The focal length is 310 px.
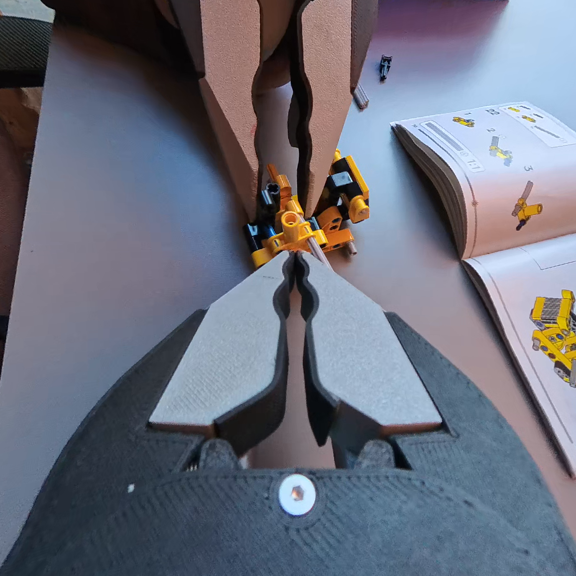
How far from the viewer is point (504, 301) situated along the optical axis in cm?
17.2

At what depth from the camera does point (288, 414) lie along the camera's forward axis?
0.509 feet

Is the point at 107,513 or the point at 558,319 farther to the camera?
the point at 558,319

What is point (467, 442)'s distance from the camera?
0.06 metres

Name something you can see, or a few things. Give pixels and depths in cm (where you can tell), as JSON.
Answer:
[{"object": "loose black pin", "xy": [385, 66], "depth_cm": 24.5}, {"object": "grey axle", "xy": [316, 251]}, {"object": "yellow connector", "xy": [292, 229], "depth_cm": 13.6}]

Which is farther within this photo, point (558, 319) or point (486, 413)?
point (558, 319)

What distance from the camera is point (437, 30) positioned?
27.4cm

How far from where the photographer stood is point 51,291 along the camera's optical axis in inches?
6.89

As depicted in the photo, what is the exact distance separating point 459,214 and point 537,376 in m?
0.10

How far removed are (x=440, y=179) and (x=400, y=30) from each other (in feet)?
0.60

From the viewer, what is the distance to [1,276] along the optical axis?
0.20 meters

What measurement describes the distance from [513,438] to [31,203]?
0.26 m

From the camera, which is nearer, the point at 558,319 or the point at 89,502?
the point at 89,502

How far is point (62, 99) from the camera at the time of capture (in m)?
0.23

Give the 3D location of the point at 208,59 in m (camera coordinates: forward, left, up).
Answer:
(0.130, 0.033, 0.097)

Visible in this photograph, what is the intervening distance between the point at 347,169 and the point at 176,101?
6.03 inches

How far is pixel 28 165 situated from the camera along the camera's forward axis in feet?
0.83

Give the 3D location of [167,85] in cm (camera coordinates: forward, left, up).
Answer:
(23.6, 9.1, 15.5)
